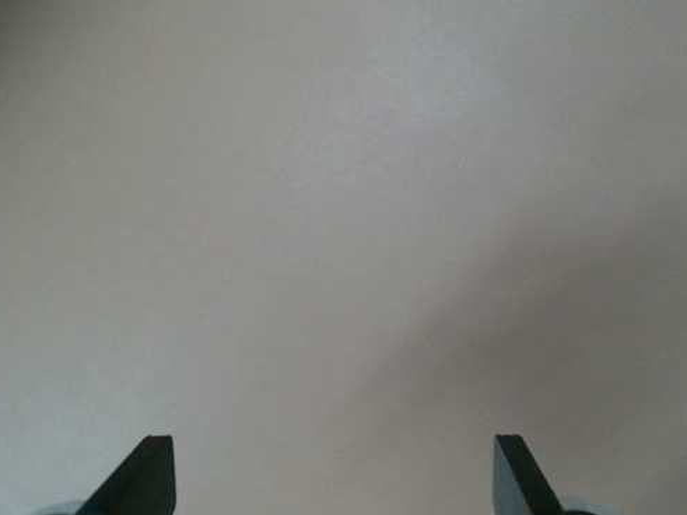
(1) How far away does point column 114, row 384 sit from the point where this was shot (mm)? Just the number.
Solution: 508
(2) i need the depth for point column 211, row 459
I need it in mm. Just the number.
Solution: 497
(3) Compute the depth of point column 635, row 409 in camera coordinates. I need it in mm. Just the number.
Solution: 401
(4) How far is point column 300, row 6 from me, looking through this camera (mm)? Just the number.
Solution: 412
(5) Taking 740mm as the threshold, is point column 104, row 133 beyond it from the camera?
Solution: No.
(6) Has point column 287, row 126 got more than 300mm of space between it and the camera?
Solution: Yes.
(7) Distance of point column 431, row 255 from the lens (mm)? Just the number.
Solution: 420
